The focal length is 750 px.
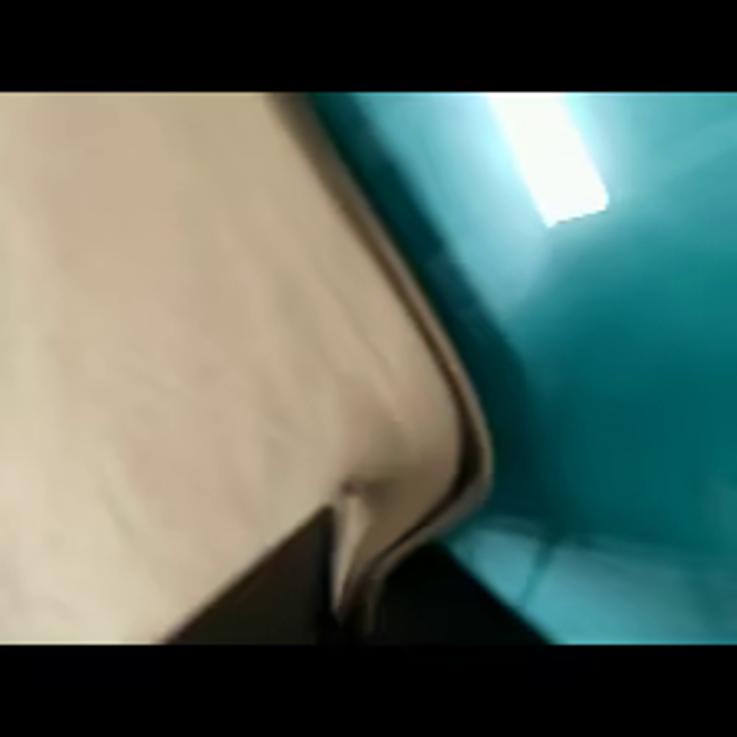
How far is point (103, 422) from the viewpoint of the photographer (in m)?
0.215

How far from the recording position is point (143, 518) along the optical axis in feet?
0.743

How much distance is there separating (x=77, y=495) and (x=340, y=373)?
110mm

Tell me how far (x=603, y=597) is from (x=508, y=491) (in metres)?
0.030

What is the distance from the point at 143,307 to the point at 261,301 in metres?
0.035

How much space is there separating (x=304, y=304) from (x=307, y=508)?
0.054 metres

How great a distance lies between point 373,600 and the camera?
0.413 feet

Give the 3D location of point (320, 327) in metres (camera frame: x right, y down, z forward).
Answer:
(0.000, -0.018, 0.169)

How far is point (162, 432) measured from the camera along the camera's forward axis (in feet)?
0.675

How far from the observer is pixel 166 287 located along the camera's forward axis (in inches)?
7.25

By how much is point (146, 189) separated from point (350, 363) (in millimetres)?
63

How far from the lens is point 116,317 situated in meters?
0.195

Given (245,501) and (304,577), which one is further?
(245,501)

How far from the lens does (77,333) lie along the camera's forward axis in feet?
0.669

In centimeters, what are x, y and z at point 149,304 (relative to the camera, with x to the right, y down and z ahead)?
(-4.3, -2.6, 18.9)

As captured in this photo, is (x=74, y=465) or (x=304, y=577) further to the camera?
(x=74, y=465)

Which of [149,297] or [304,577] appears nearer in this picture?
[304,577]

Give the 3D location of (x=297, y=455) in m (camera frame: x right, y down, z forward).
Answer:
(-0.005, 0.011, 0.185)

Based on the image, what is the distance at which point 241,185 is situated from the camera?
0.538 ft

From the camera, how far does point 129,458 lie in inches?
8.53

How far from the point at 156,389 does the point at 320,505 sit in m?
0.054
